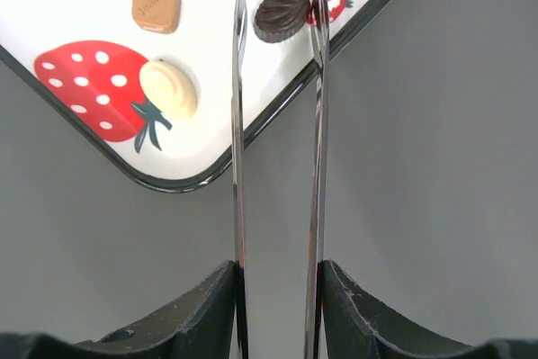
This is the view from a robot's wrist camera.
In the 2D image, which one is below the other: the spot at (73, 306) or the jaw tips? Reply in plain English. The spot at (73, 306) appears below the jaw tips in the 2D image.
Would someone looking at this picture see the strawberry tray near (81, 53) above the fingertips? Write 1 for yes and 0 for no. 1.
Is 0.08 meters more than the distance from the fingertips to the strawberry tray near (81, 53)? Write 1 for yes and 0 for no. 0
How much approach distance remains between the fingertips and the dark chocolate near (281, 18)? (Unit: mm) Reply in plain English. Projected onto the approach axis, the distance from the fingertips to the dark chocolate near (281, 18) comes to 143 millimeters.
